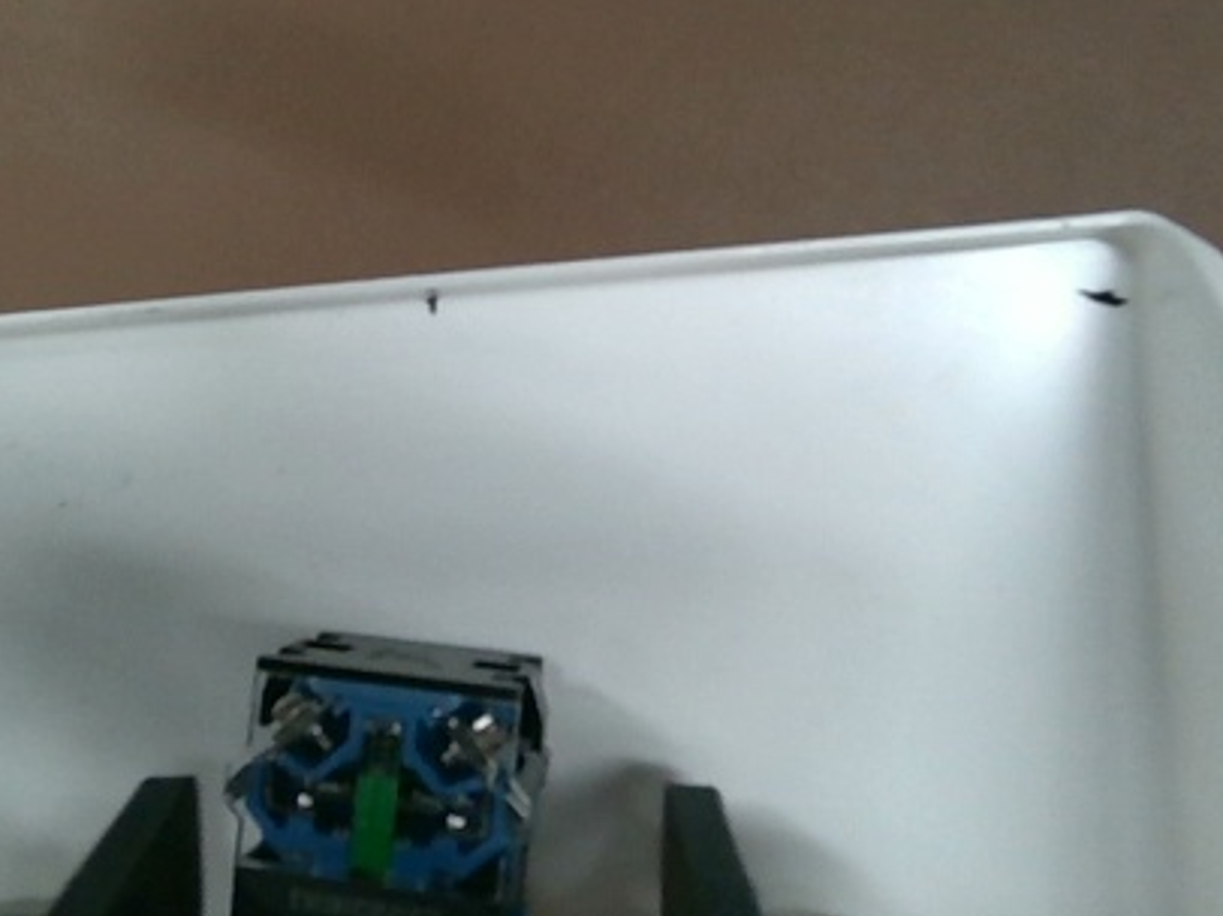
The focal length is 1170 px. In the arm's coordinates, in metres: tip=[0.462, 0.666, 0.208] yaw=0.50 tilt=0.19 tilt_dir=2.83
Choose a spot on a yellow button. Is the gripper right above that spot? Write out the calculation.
Yellow button: pixel (384, 845)
Spot straight below the gripper: (436, 835)
Gap right in the image: about -0.002 m
Gap up in the image: about 0.008 m
Image right, in the arm's axes = (cos(yaw), sin(yaw)) = (cos(0.50), sin(0.50)) = (0.878, 0.479)
Image up, in the arm's axes = (-sin(yaw), cos(yaw)) = (-0.479, 0.878)
Move = gap right * image right + gap up * image up = -0.002 * (0.878, 0.479) + 0.008 * (-0.479, 0.878) = (-0.006, 0.006) m
Target = tip + move = (0.462, 0.666) + (-0.006, 0.006) = (0.456, 0.672) m
Length of the move = sqrt((-0.006)^2 + 0.006^2) = 0.008 m
Lined up (within 0.02 m)? 0.008 < 0.02, so yes
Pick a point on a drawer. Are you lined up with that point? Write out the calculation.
Drawer: pixel (808, 468)
Spot straight below the gripper: (436, 835)
Gap right in the image: about 0.053 m
Gap up in the image: about 0.051 m
Image right, in the arm's axes = (cos(yaw), sin(yaw)) = (cos(0.50), sin(0.50)) = (0.878, 0.479)
Image up, in the arm's axes = (-sin(yaw), cos(yaw)) = (-0.479, 0.878)
Move = gap right * image right + gap up * image up = 0.053 * (0.878, 0.479) + 0.051 * (-0.479, 0.878) = (0.022, 0.070) m
Target = tip + move = (0.462, 0.666) + (0.022, 0.070) = (0.484, 0.736) m
Length of the move = sqrt(0.022^2 + 0.070^2) = 0.073 m
Lined up (within 0.02 m)? 0.073 >= 0.02, so no
